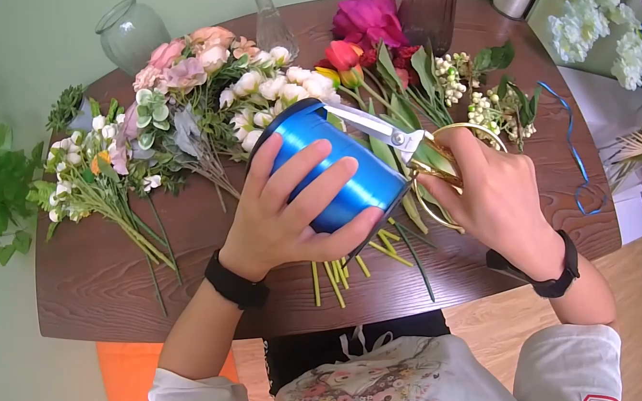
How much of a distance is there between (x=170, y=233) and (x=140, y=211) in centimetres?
7.2

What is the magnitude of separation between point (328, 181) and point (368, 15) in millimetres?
365

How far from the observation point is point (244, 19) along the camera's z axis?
521 mm

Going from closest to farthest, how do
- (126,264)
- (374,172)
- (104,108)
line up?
(374,172), (126,264), (104,108)

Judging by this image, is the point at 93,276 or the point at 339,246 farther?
the point at 93,276

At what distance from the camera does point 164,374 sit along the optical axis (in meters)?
0.240

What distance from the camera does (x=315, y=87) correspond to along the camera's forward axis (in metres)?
0.351

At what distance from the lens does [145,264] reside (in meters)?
0.384

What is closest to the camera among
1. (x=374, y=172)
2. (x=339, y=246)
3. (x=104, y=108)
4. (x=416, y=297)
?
(x=339, y=246)

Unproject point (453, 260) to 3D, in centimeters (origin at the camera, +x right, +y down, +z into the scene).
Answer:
(17.2, 7.5, 35.3)

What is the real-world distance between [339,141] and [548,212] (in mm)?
369

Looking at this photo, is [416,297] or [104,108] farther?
[104,108]

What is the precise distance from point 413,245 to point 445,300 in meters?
0.084

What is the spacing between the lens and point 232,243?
0.241m

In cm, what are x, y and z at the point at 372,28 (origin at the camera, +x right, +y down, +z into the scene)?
(7.9, -26.9, 40.0)

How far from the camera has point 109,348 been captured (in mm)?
713

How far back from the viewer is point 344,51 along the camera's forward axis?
0.370 meters

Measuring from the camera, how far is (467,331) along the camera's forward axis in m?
0.980

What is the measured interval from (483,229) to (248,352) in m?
1.094

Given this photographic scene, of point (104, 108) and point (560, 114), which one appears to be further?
point (104, 108)

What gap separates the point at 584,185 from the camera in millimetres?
358

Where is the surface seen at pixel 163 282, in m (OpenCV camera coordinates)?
(-0.230, 0.114, 0.376)

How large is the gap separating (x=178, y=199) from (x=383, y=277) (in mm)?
316
